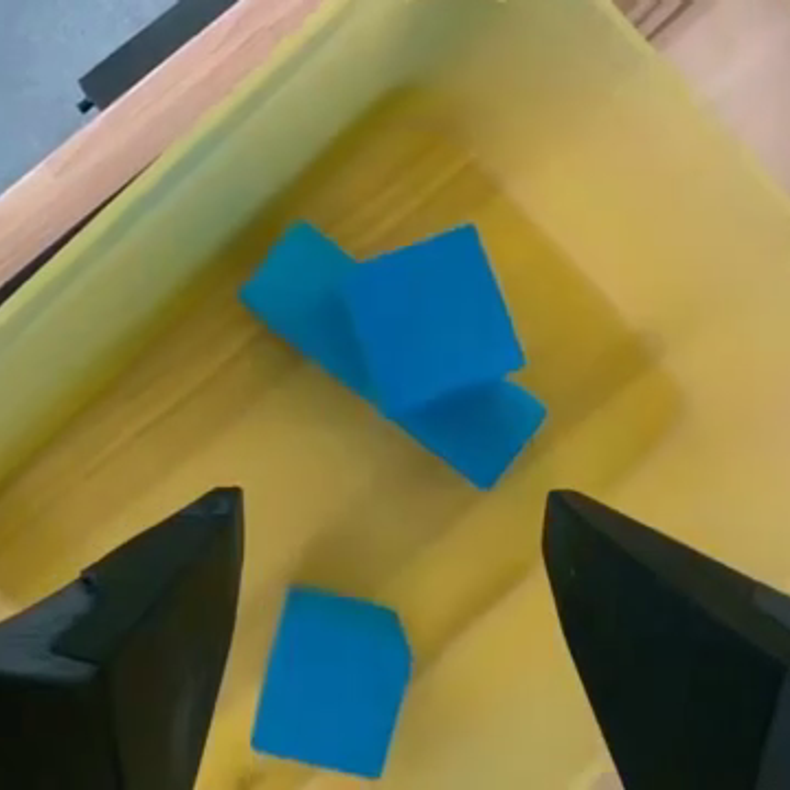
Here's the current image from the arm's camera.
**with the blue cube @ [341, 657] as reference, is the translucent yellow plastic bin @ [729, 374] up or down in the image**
Up.

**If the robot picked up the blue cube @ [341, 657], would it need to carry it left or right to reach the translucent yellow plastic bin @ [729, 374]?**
Right.

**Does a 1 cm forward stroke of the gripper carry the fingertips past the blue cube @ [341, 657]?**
No.

